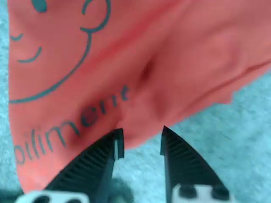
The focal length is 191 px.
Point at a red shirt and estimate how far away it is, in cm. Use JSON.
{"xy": [127, 63], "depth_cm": 13.3}
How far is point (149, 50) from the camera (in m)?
0.132
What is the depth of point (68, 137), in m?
0.143
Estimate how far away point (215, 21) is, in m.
0.127
